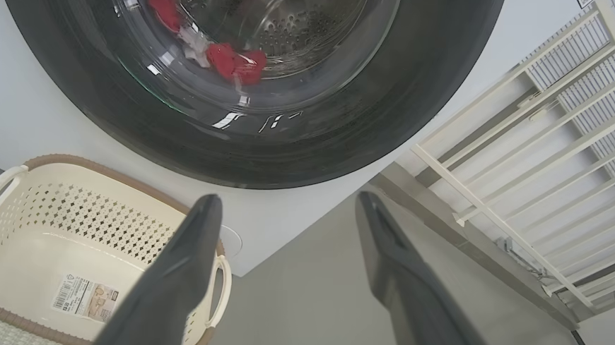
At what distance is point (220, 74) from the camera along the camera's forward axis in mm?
469

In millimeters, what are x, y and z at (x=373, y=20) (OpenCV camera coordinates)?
(75, -171, 392)

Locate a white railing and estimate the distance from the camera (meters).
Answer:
(577, 170), 1.831 meters

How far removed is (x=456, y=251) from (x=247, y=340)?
4.930ft

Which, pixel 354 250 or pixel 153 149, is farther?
pixel 354 250

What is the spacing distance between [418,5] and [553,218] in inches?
85.51

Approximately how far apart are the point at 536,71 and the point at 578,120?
36.5 centimetres

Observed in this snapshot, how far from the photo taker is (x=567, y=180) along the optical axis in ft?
6.100

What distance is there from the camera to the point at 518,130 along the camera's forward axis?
5.641ft

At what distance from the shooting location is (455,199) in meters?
1.971

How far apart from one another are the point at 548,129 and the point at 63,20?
193.6 centimetres

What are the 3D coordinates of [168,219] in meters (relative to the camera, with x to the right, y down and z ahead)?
(-0.224, 0.077, 0.544)

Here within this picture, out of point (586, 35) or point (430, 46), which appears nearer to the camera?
point (430, 46)

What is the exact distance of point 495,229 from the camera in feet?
6.762

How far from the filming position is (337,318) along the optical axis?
2.855 feet

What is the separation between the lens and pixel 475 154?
1823 millimetres

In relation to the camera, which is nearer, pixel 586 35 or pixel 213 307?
pixel 213 307

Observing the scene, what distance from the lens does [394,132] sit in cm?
42.2
